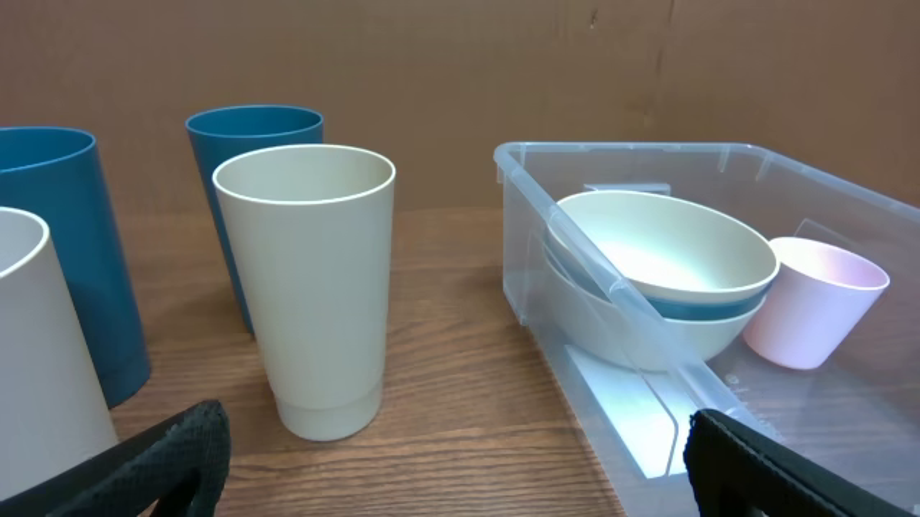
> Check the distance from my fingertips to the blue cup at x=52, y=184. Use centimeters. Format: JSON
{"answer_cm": 25.6}
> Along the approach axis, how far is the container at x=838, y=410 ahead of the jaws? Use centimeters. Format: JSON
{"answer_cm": 18.5}
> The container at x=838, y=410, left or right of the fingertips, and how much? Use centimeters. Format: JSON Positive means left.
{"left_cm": -27.5}
